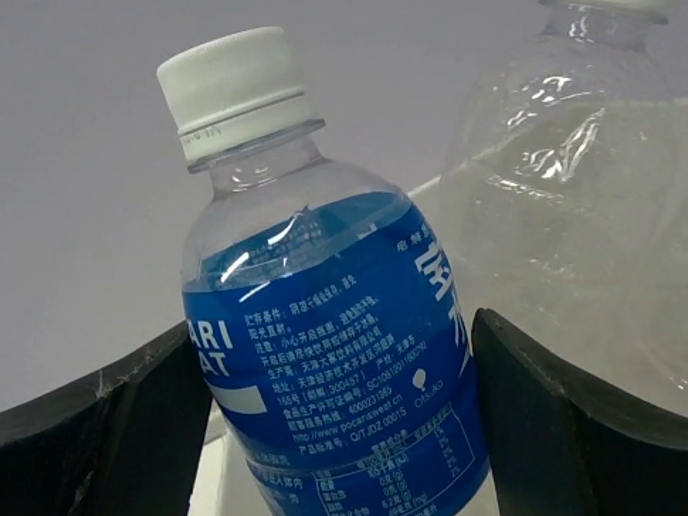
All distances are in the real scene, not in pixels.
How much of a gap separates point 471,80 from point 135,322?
0.372 meters

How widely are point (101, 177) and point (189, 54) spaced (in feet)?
1.169

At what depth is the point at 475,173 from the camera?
0.202m

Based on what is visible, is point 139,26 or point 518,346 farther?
point 139,26

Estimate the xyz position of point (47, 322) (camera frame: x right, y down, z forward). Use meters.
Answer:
(-0.273, 0.059, 0.524)

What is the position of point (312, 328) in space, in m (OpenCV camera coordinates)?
(-0.006, 0.013, 0.106)

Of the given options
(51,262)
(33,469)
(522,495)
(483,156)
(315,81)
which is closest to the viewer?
(33,469)

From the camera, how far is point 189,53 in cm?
11.3

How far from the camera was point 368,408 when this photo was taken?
111 mm

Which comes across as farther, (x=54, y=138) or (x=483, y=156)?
(x=54, y=138)

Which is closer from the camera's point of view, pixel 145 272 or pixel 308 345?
pixel 308 345

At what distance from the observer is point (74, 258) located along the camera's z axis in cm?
48.0

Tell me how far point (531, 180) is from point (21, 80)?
0.347 meters

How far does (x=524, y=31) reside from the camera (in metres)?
0.397

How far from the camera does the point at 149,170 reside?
43.5cm

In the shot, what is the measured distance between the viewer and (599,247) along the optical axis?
204 millimetres

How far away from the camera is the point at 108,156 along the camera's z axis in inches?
16.64

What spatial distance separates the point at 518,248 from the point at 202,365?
0.422 ft

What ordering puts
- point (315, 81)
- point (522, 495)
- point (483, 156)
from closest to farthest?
point (522, 495) → point (483, 156) → point (315, 81)

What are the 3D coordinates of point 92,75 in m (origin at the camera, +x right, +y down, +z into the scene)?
(-0.170, -0.124, 0.383)

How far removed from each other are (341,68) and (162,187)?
0.169m

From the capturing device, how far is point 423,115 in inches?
16.98

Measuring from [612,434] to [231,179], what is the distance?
88mm
